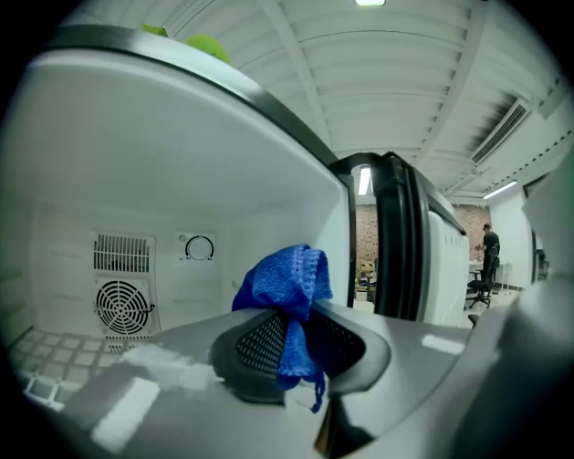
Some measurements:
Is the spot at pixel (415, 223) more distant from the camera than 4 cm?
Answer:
yes
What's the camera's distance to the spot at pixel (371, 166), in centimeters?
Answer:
9.3
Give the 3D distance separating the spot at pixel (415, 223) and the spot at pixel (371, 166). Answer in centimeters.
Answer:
5.4
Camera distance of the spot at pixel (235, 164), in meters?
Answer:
0.068
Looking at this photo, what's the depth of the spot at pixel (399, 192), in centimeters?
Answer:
8.0
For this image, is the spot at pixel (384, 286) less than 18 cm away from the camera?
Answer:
yes
